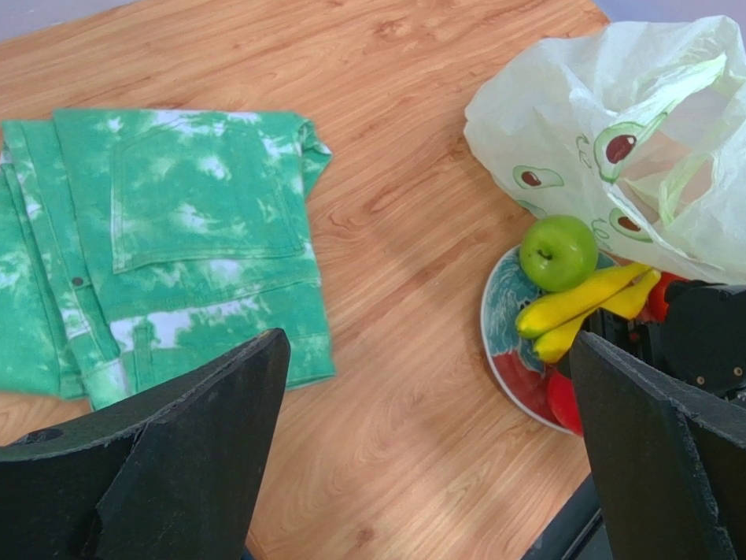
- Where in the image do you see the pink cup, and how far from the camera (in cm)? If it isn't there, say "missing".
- missing
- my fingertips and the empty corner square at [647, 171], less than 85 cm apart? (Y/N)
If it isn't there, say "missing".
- missing
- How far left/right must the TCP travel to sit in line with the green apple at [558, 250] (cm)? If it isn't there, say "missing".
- 12 cm to the right
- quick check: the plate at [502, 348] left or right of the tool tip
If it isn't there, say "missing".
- Right
